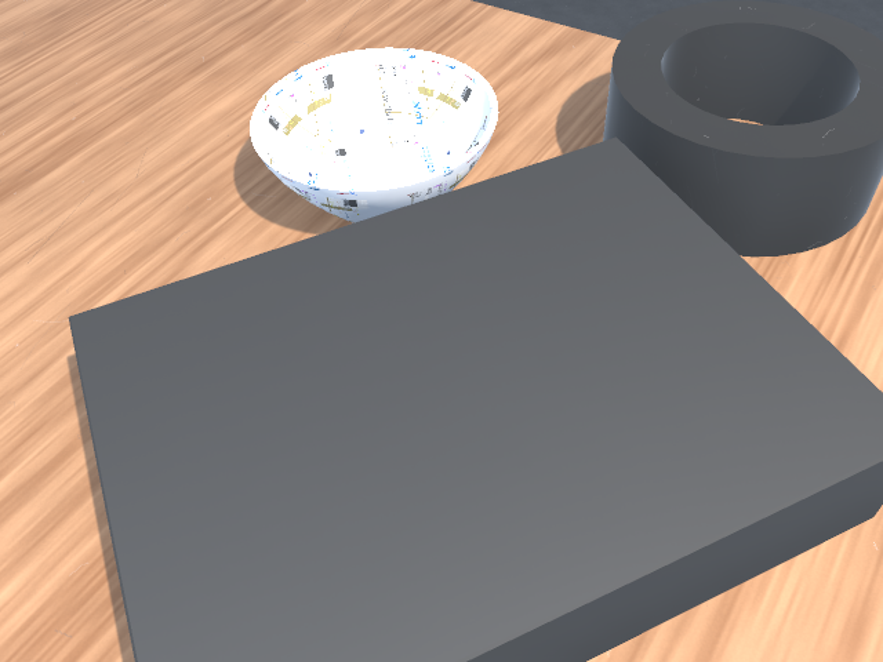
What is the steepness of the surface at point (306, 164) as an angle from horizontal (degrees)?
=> 53
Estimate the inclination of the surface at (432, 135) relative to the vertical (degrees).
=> 40
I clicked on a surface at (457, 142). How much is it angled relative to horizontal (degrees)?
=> 54
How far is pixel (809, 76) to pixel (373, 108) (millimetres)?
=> 192
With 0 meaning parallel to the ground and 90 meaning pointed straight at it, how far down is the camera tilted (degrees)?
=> 48
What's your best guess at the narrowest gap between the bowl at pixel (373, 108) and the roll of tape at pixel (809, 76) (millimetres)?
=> 47
